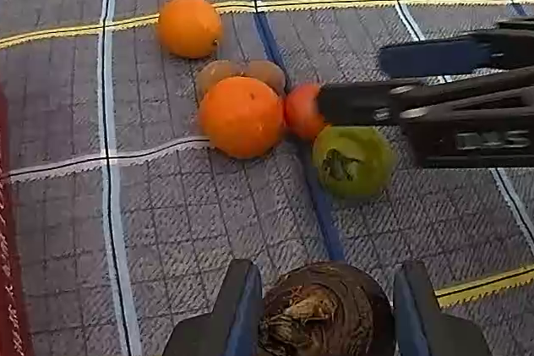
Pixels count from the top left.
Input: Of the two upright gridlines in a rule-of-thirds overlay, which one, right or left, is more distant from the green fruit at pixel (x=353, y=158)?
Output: left
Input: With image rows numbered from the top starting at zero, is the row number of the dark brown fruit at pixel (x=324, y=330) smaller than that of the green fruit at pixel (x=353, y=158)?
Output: no
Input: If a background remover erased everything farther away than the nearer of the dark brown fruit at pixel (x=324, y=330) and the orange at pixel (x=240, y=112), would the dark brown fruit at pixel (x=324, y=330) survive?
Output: yes
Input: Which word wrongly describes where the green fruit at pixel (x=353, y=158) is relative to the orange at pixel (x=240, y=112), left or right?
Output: left
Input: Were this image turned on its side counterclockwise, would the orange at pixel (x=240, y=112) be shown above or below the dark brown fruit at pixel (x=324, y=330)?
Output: below
